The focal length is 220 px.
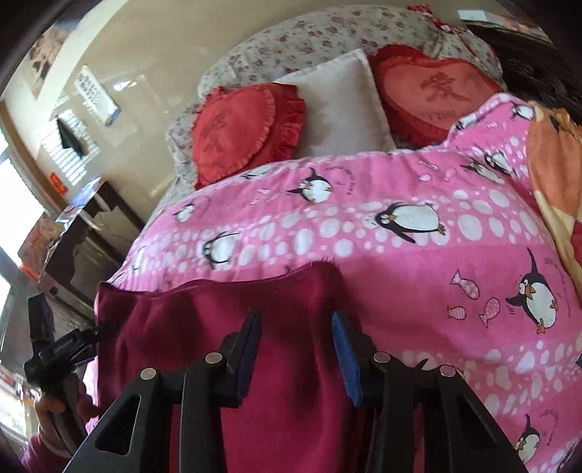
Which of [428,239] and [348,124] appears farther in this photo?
[348,124]

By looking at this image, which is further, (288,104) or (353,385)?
(288,104)

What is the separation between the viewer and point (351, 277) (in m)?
0.15

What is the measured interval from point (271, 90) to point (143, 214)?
5.076 ft

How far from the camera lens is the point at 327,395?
107mm

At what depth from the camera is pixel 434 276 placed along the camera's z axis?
124 mm

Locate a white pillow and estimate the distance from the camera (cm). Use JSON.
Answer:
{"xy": [338, 109], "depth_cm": 44.9}

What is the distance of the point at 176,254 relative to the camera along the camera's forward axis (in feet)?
0.85

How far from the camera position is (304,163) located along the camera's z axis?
0.881ft

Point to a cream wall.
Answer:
[152,44]

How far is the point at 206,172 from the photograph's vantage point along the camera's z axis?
0.58 meters

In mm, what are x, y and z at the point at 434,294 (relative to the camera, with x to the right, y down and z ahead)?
(90, 23, 121)

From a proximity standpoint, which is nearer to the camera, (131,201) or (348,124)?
(348,124)

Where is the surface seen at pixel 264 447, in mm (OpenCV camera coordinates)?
(-17, 113, 98)

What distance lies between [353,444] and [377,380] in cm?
5.6

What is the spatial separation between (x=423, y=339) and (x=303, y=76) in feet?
2.13

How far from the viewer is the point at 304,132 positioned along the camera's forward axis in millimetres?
466

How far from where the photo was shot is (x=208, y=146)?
548 millimetres

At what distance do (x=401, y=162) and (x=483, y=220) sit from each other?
0.11 metres
